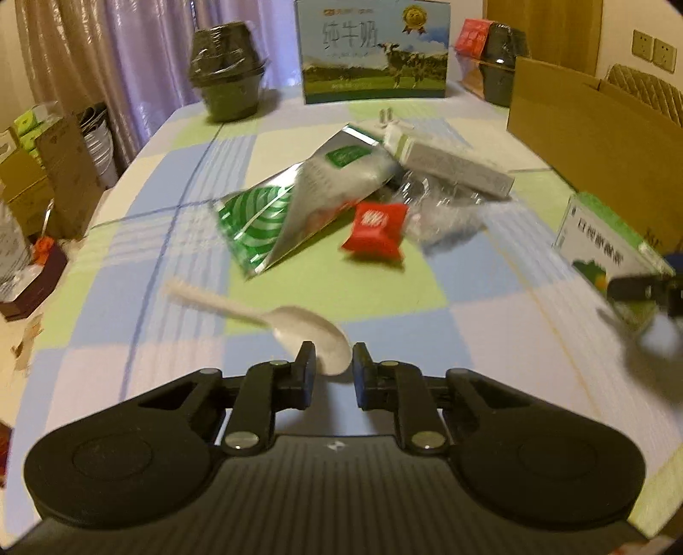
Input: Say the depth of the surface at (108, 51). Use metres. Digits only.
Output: 0.876
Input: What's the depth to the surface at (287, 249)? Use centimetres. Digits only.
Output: 23.8
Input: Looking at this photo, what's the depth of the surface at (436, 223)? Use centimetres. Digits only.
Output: 23.8
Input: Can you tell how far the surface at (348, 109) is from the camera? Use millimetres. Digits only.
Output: 477
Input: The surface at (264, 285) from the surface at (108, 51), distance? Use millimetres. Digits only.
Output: 1526
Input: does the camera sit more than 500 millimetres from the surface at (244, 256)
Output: nope
